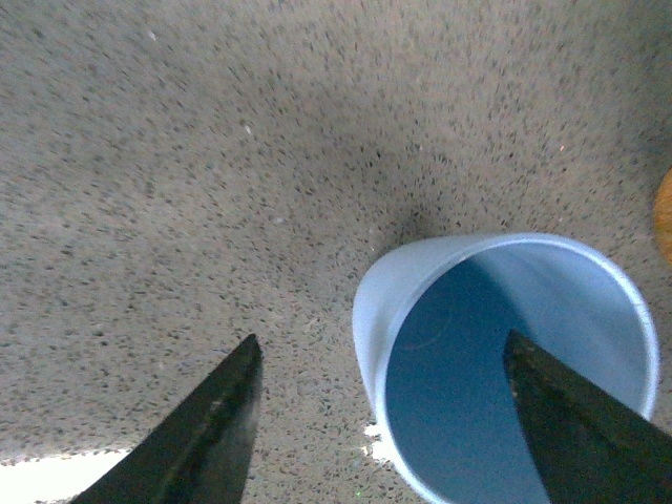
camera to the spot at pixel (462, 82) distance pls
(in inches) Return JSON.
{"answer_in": 8.6}

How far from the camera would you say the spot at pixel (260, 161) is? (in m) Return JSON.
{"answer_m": 0.203}

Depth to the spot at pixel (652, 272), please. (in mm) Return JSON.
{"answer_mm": 232}

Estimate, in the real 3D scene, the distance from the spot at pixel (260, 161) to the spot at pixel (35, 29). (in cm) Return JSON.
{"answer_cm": 11.4}

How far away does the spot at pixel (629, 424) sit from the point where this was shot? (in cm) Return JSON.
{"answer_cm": 7.0}

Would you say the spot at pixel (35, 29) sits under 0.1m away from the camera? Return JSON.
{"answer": false}

